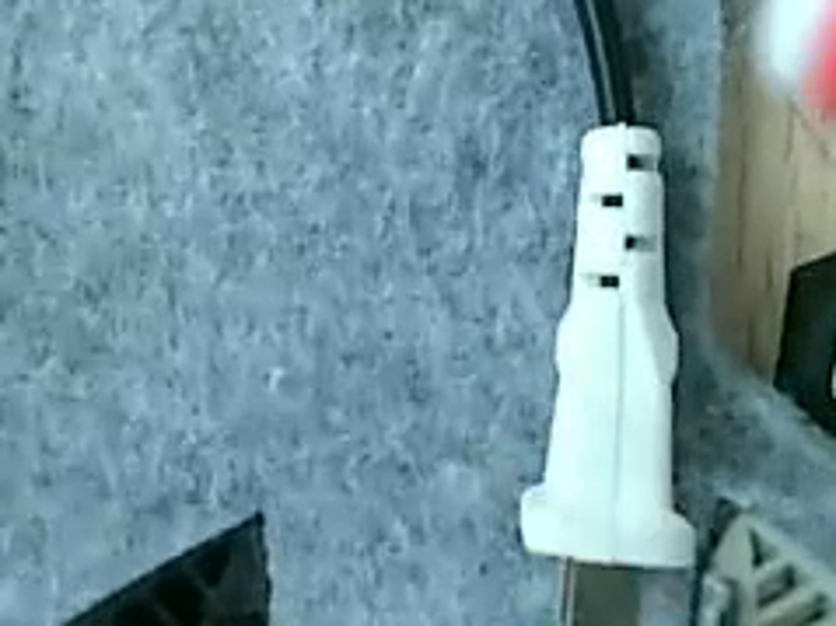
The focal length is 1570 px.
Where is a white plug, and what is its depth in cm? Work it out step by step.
Position in the image: (603, 512)
Edges: (608, 127), (608, 564)
Span in the image = 564 - 127 = 437 px
True span ≈ 3.8 cm
Distance = focal length · true span / span in the image = 1570 · 3.8 / 437 = 13.7 cm
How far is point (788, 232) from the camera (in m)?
0.149
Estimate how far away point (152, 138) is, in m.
0.151
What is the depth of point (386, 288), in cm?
15.2
